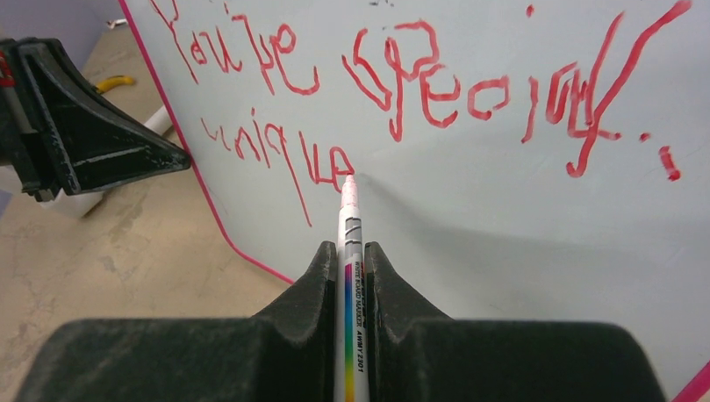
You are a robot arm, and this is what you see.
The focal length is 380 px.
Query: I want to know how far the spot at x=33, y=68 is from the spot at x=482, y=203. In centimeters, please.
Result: I get 27.7 cm.
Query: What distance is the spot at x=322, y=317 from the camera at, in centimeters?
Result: Around 8.4 cm.
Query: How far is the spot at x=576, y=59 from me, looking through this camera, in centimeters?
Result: The camera is 11.7 cm from the spot at x=576, y=59.
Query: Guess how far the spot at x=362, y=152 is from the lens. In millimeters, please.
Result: I'd say 192 mm.
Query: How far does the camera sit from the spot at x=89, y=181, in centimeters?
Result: It's about 27.8 cm away.
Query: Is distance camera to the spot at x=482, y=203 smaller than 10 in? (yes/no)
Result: yes
